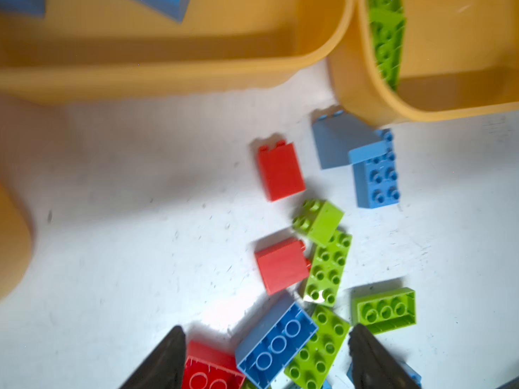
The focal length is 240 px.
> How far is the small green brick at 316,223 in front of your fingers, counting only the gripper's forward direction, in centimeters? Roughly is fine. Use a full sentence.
Moving straight along its axis, the tool tip reaches the level of the small green brick at 316,223 after 10 cm.
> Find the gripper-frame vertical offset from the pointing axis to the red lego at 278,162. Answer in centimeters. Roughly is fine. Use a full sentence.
In the gripper frame, the vertical correction needed to align with the red lego at 278,162 is 3 cm up.
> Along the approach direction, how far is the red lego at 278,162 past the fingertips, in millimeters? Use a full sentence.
The forward distance from the fingertips along the tool axis to the red lego at 278,162 is 124 mm.
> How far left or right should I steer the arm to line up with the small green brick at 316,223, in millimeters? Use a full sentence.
In the left-right direction, the small green brick at 316,223 is displaced from the claw by 40 mm to the right.
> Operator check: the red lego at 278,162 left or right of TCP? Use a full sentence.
To reach the red lego at 278,162, the hand has to go right.
